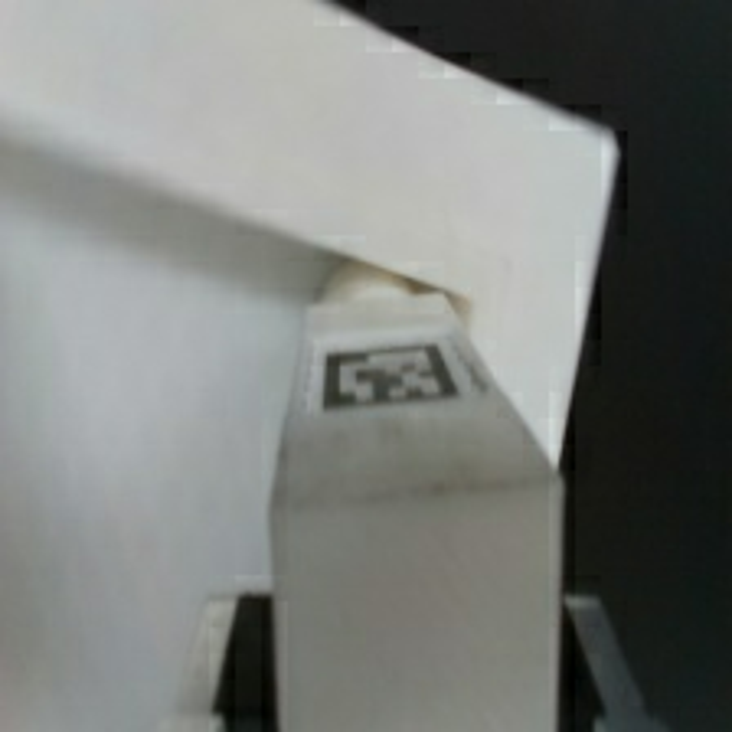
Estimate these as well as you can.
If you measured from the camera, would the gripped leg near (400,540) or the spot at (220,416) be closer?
the gripped leg near (400,540)

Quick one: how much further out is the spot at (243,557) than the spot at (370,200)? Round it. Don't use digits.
four centimetres

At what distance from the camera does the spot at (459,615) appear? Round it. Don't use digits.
six centimetres

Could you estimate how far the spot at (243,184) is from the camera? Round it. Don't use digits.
eleven centimetres

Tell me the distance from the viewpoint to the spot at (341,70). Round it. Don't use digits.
eleven centimetres

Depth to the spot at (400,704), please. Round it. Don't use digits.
six centimetres

